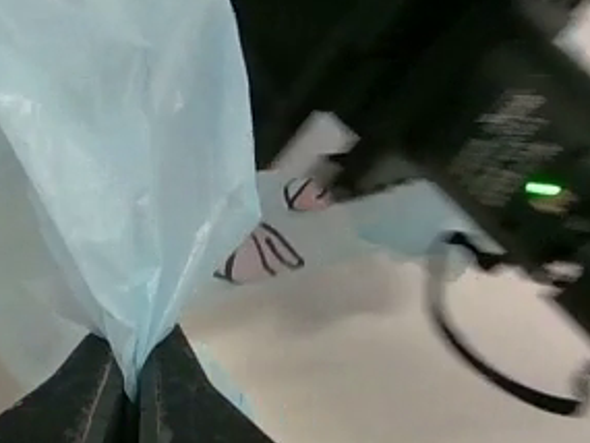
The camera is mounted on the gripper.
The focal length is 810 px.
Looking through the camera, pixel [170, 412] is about 9.5 cm away.
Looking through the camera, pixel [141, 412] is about 10.0 cm away.
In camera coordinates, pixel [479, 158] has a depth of 22.6 cm.
